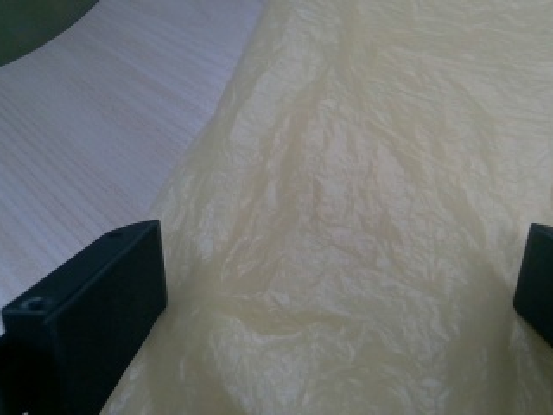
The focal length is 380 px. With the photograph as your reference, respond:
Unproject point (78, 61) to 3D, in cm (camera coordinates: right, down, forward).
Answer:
(-7.2, -5.3, 14.2)

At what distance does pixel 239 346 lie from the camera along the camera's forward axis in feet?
0.308

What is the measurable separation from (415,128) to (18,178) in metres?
0.125

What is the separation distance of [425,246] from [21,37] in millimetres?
159

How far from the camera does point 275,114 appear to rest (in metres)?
0.125

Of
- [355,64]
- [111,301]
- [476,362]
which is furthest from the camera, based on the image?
[355,64]

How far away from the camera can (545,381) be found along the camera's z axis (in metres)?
0.080

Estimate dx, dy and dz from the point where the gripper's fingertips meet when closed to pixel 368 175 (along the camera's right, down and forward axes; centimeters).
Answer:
(1.2, -1.6, 0.3)

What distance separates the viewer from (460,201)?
109 mm

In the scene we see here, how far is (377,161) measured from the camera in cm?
11.7

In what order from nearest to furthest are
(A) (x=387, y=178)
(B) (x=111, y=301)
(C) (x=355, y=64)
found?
(B) (x=111, y=301)
(A) (x=387, y=178)
(C) (x=355, y=64)

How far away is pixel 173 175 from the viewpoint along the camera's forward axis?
116mm

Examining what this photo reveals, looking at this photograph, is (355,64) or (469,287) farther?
(355,64)

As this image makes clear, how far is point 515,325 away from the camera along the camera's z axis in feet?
0.294

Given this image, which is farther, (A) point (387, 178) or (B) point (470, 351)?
(A) point (387, 178)

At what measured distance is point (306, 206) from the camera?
0.364 feet

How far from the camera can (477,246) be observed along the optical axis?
4.03 inches

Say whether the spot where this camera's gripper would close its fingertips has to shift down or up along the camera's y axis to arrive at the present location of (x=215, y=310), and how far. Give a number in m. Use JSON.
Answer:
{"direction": "down", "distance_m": 0.020}

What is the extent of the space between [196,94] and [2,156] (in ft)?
0.206

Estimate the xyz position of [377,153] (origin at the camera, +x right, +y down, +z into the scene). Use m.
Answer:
(0.032, -0.017, 0.118)

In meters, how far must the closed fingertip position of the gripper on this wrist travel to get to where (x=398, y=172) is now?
0.028

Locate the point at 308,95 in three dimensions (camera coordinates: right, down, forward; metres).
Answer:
(0.011, -0.038, 0.129)

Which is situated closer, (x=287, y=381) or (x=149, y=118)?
(x=287, y=381)

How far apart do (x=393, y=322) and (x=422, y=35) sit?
11.1 cm

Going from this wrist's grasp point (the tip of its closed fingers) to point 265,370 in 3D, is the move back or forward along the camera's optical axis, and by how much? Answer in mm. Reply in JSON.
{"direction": "back", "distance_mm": 20}

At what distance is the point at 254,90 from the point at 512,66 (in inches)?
3.75

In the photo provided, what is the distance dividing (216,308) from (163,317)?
0.013m
